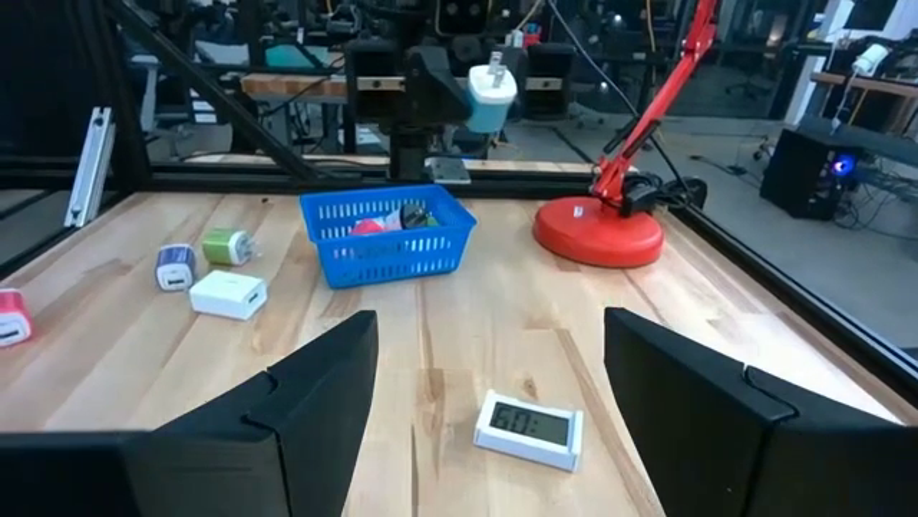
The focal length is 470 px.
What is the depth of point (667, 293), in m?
0.456
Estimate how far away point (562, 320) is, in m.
0.406
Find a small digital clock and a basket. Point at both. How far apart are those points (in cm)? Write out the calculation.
Small digital clock: pixel (531, 431), depth: about 28.0 cm
Basket: pixel (393, 256), depth: about 42.6 cm
Offset across the image: about 14.6 cm
Depth offset = 42.6 - 28.0 = 14.6 cm
Straight-line distance = sqrt(offset across the image^2 + depth offset^2) = sqrt(14.6^2 + 14.6^2) = 20.6 cm
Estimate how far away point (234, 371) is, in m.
0.329
